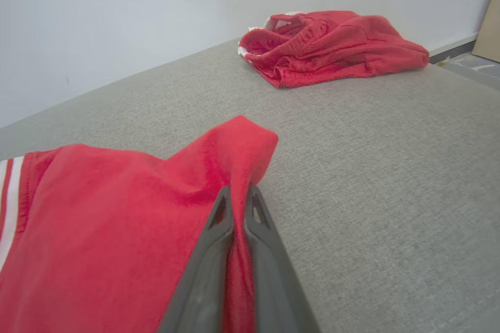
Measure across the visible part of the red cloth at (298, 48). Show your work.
Real size ≈ 16.9 cm
Edge pixels: (243, 56), (400, 36)
Apparent size = √((400 − 243)² + (56 − 36)²) = 158 px
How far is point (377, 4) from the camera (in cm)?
65.8
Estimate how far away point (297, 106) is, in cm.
22.4
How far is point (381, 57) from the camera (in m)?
0.237
